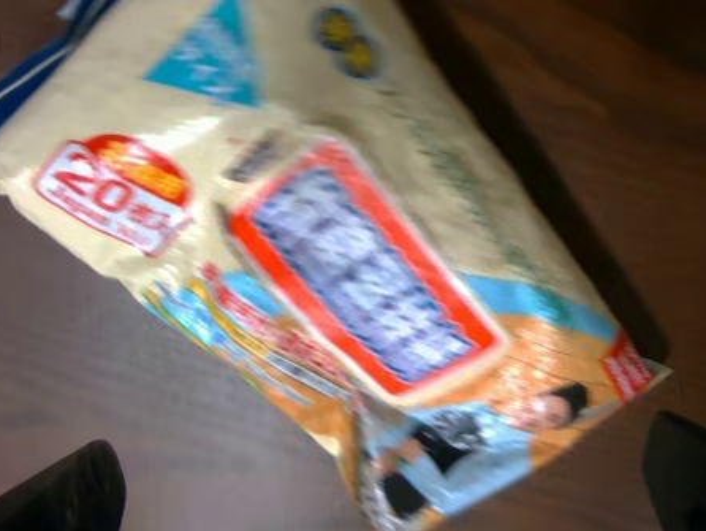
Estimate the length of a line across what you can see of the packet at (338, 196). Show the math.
Actual span ≈ 11.1 cm
Endpoints: (212, 351), (437, 76)
Span in the image = sqrt((437 - 212)^2 + (351 - 76)^2) = 355 px
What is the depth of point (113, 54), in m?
0.13
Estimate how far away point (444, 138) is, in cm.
14.3
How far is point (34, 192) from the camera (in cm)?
13.8
